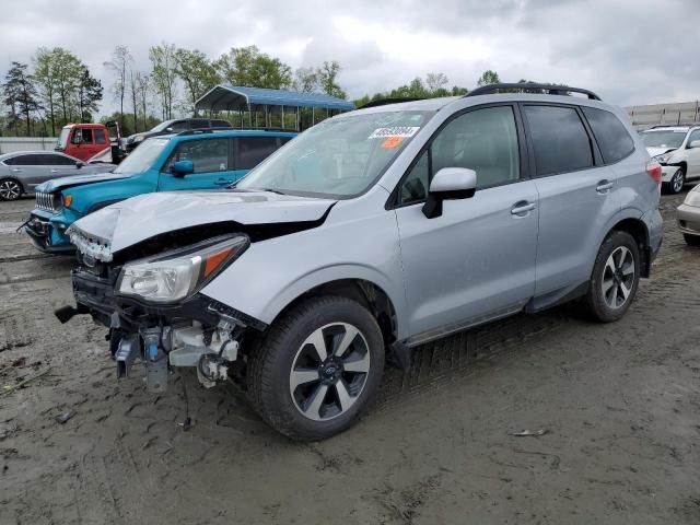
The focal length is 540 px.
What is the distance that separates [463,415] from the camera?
323cm

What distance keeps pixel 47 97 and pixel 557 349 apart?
186 ft

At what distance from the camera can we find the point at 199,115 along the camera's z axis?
43.1 metres

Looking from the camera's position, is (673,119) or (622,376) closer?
(622,376)

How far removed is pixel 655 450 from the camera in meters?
2.84

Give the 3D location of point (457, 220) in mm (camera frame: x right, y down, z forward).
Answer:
(653, -255, 3293)

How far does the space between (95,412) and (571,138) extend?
12.7ft

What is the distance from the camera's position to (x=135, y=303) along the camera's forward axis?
2572 millimetres

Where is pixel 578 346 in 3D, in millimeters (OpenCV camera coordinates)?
(1777, 652, 4230)

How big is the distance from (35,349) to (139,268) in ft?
8.16

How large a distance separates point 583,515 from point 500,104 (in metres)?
2.61

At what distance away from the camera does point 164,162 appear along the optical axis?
7.44m

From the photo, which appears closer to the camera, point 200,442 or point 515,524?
point 515,524

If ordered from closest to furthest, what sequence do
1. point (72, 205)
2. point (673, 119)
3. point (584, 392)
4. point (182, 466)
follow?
point (182, 466), point (584, 392), point (72, 205), point (673, 119)

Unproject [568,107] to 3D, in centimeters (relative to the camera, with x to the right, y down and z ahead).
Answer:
(172, -122, 427)

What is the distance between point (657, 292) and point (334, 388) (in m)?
4.21

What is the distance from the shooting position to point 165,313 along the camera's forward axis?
2.51m

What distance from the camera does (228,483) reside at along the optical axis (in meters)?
2.63

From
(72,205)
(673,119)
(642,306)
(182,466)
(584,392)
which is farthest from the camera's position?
(673,119)

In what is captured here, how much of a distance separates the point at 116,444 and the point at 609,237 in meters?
3.88

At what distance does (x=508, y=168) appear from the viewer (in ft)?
12.2

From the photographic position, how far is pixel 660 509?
2.39m

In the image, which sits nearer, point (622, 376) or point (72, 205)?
point (622, 376)
